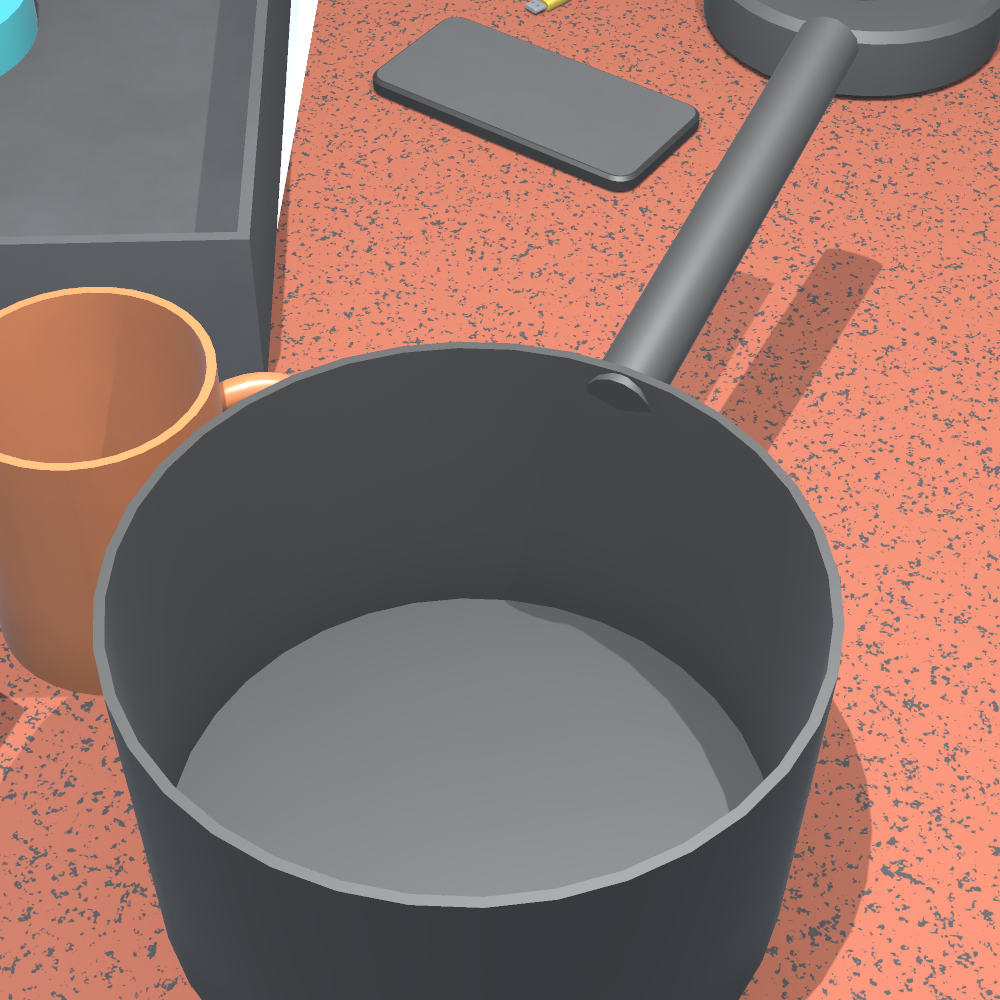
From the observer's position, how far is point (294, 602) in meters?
0.635

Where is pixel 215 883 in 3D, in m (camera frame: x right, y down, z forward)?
(-0.071, 0.096, 0.483)

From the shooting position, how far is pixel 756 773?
61.3 centimetres

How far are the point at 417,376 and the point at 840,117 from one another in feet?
1.177

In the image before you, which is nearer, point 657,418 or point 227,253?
point 657,418

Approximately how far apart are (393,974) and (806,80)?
333 millimetres

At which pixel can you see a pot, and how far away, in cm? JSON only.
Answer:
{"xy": [485, 654], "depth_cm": 64.7}

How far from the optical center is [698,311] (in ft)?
1.965

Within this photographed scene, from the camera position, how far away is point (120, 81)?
2.901 ft

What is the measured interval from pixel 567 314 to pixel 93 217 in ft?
0.676

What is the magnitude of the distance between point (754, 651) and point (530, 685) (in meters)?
0.081

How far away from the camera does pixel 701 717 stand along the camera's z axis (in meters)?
0.629

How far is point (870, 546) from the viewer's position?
688mm

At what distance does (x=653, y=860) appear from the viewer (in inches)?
18.07

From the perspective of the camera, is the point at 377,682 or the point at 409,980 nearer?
the point at 409,980

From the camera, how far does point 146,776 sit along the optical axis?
18.86 inches

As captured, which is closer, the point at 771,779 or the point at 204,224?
the point at 771,779

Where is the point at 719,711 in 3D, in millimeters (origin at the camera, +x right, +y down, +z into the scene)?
(71, 69, 631)
